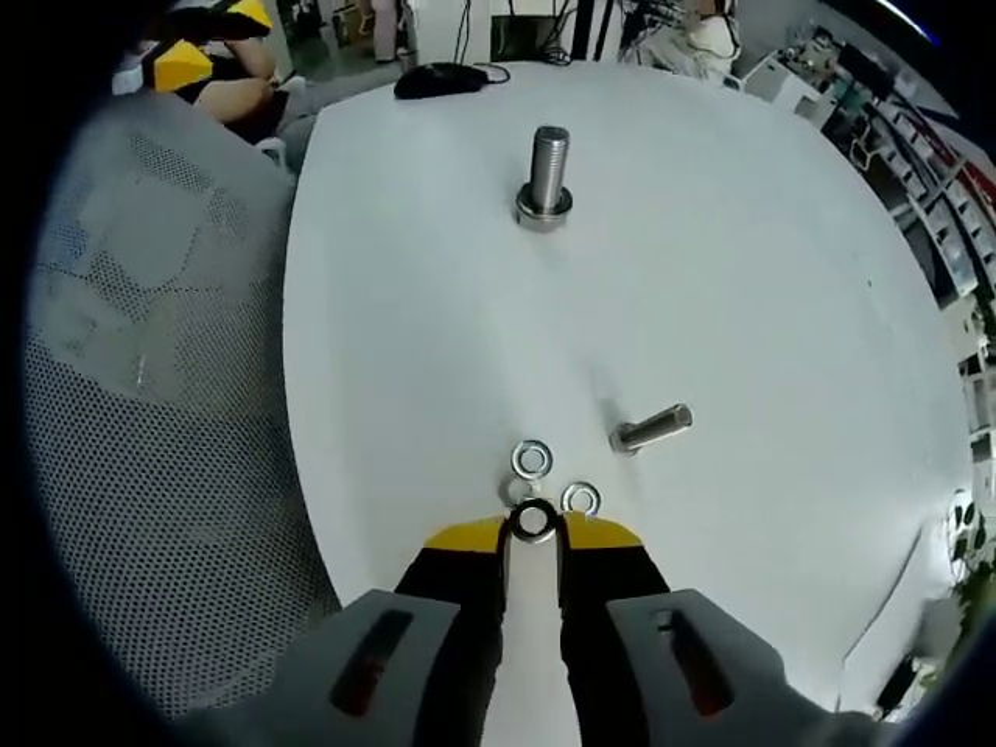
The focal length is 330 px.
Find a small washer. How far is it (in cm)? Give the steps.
Pixel: (531, 447)
Edges: (511, 461), (553, 461)
Apparent span = 553 − 511 = 42 px
Real span ≈ 2.1 cm
Distance from the camera = focal length × real span ÷ apparent span = 330 × 2.1 ÷ 42 = 16.5 cm
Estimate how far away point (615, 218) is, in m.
0.208
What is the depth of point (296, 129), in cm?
33.9
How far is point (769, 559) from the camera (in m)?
0.134
